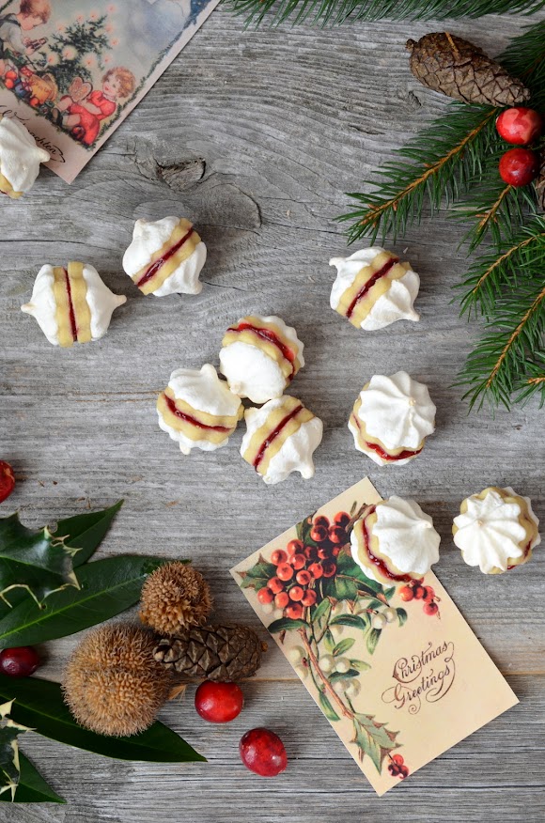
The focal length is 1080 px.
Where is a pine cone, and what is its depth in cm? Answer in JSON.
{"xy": [463, 71], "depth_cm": 46.4}
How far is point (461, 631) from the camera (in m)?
0.52
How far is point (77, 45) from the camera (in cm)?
52.3
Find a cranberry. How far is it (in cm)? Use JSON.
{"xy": [263, 753], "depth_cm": 51.6}
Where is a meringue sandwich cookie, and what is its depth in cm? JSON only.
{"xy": [71, 303], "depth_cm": 50.5}
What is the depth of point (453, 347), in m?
0.53
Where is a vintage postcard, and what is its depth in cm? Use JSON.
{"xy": [372, 645], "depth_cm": 52.4}
